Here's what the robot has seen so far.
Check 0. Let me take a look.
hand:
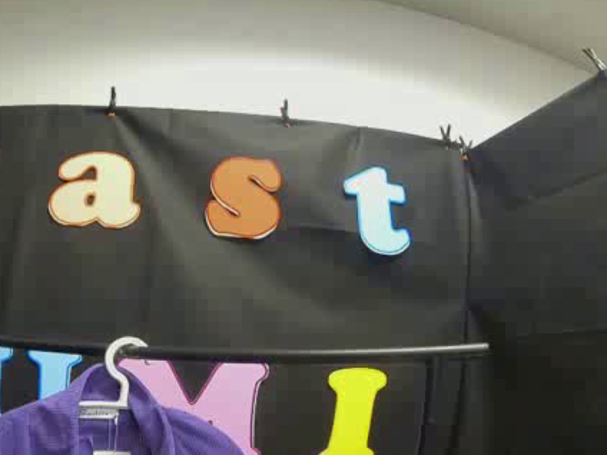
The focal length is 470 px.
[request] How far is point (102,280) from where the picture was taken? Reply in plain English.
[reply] About 0.95 m from the camera.
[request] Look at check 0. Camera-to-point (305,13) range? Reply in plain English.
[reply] Close to 2.06 m.
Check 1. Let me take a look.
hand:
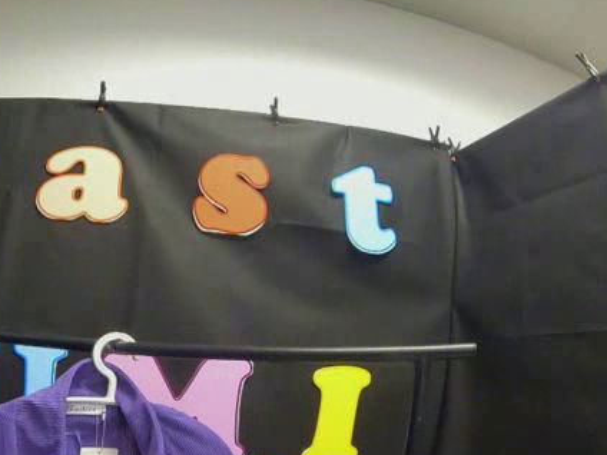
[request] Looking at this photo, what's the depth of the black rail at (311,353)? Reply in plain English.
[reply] Approximately 0.46 m.
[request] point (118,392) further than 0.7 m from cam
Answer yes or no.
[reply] no
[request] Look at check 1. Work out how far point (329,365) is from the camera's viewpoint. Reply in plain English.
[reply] About 1.08 m from the camera.
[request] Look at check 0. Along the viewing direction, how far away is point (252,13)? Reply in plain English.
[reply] Close to 1.95 m.
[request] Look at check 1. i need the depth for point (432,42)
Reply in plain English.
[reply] It's about 2.36 m away.
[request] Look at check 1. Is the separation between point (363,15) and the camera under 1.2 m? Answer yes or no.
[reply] no
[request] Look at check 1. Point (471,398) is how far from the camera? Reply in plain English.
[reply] Looks like 1.13 m.
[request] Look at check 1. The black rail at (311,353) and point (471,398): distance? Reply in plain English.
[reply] I get 0.89 m.
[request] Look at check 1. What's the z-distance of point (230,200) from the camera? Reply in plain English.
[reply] Point (230,200) sits about 1.15 m away.
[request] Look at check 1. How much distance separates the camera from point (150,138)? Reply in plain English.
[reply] 1.15 m from the camera.
